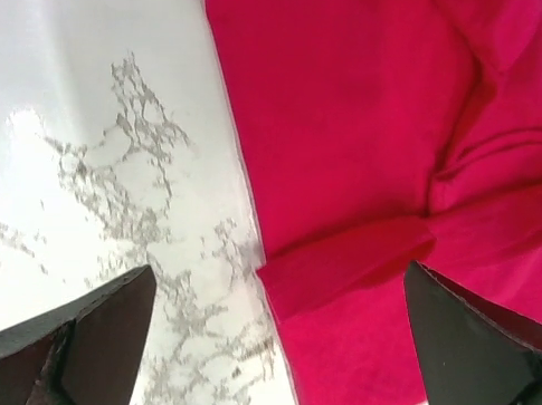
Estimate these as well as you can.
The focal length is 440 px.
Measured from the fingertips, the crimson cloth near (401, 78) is 14 centimetres away.
